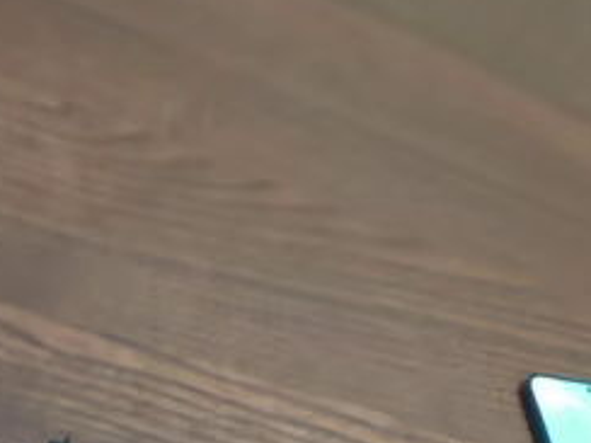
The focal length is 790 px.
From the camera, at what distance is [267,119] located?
17.21 inches

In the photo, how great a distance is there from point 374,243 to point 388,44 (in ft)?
0.75

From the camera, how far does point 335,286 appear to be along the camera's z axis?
36.0cm

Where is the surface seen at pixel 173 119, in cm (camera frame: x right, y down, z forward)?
(-5.7, -5.0, 40.4)

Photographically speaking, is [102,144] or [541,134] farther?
[541,134]

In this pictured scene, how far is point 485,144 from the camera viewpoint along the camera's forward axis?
52.1 cm

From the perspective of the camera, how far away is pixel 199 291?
1.076ft

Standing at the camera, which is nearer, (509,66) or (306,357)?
(306,357)

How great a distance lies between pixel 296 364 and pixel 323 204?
10.7 cm

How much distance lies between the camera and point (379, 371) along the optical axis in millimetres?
332

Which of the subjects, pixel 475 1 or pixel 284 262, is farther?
pixel 475 1

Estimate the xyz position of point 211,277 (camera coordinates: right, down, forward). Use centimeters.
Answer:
(-3.3, 2.3, 33.6)

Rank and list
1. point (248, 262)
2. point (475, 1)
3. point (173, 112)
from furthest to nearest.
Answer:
point (475, 1), point (173, 112), point (248, 262)

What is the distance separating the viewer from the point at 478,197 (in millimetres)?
468

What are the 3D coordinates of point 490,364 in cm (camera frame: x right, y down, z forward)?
(9.1, 6.7, 36.0)

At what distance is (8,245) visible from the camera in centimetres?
31.0

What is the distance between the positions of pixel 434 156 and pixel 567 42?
0.20 meters

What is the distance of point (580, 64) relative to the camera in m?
0.61

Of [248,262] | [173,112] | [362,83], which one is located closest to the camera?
[248,262]

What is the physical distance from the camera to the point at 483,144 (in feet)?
1.70

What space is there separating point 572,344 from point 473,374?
7.7 cm

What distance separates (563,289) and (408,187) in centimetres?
10.6

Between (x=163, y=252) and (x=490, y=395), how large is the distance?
0.506 ft
